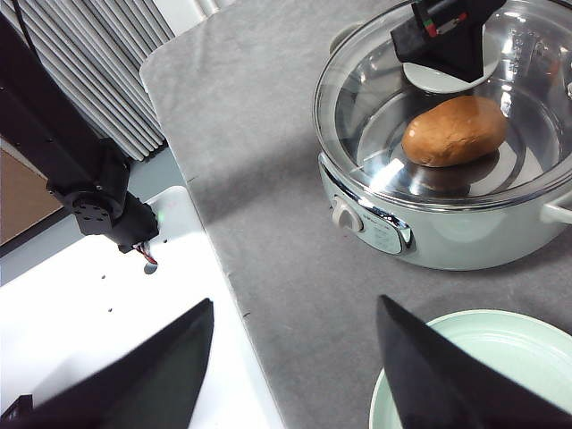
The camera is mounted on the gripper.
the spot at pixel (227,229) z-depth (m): 0.512
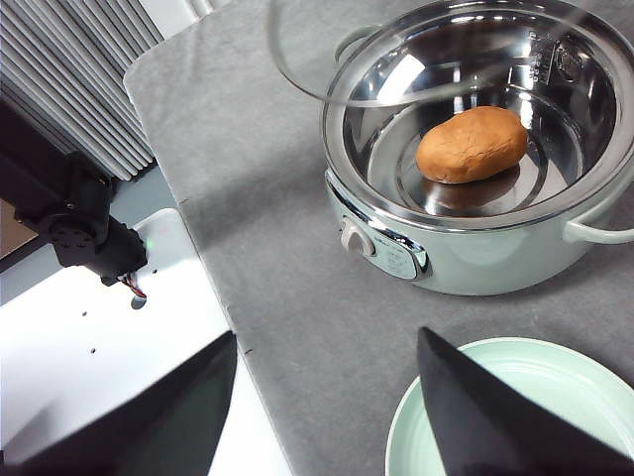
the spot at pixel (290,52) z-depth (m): 0.644
